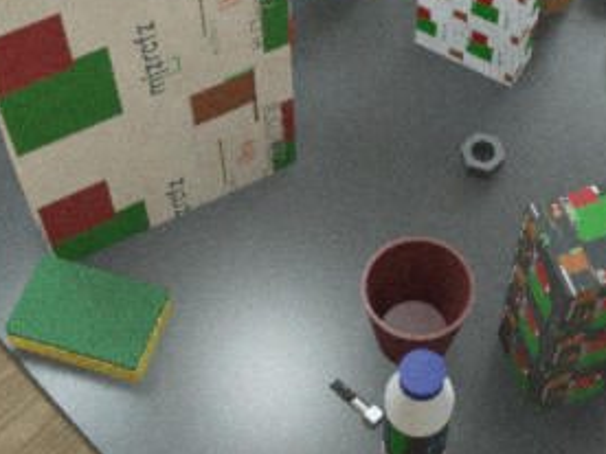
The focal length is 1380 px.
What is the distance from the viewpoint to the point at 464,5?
3.582ft

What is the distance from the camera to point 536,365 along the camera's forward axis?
0.955 metres

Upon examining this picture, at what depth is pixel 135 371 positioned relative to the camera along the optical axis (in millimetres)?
1012

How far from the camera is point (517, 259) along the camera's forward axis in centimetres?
92.4

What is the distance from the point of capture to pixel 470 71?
1.156m

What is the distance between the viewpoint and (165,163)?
1.026 metres

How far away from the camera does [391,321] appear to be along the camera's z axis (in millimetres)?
1042
